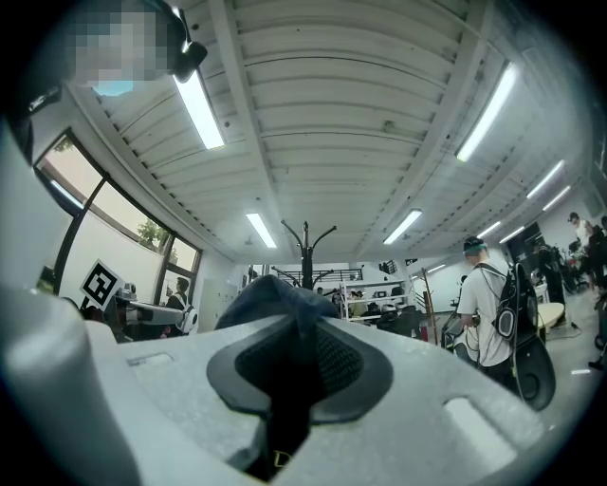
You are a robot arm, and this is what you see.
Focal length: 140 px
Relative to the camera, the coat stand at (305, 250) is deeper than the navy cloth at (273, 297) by 0.58 metres.
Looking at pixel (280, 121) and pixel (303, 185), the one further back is pixel (303, 185).
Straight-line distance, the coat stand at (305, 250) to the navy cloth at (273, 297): 0.58 metres.
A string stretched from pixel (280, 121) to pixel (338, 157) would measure 0.74 metres.
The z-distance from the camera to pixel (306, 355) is 0.10 metres.
